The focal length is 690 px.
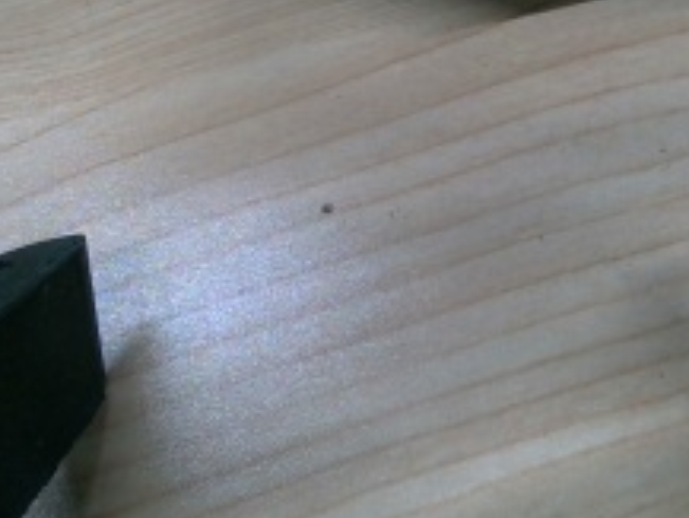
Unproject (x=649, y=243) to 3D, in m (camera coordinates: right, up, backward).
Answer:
(0.063, 0.003, -0.142)

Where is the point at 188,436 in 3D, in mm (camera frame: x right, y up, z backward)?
(-27, -31, -121)

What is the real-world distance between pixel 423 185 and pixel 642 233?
4.7 cm

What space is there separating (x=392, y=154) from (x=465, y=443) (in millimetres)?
61

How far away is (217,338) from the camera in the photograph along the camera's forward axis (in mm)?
128

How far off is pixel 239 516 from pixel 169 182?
0.217 feet

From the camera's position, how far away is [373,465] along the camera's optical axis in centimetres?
12.1

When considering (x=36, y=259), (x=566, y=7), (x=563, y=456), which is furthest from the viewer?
(x=566, y=7)

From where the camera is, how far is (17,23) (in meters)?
0.156

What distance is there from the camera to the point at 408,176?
0.478ft

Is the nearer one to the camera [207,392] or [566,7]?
[207,392]

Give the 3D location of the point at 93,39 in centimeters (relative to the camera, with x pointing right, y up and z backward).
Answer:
(-5.8, 5.0, -15.6)

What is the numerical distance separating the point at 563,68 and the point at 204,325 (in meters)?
0.100

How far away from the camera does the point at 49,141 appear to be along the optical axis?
14.3 centimetres

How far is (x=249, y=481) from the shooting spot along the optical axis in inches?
4.66

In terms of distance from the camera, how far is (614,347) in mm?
135

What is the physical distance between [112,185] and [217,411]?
0.168 ft

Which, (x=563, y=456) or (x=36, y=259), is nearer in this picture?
(x=36, y=259)

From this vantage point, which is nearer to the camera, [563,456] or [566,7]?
[563,456]

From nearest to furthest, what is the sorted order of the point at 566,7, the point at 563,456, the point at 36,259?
1. the point at 36,259
2. the point at 563,456
3. the point at 566,7

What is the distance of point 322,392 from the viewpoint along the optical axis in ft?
0.411

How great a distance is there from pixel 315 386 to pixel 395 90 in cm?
7.0

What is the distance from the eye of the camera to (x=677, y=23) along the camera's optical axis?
0.164 meters
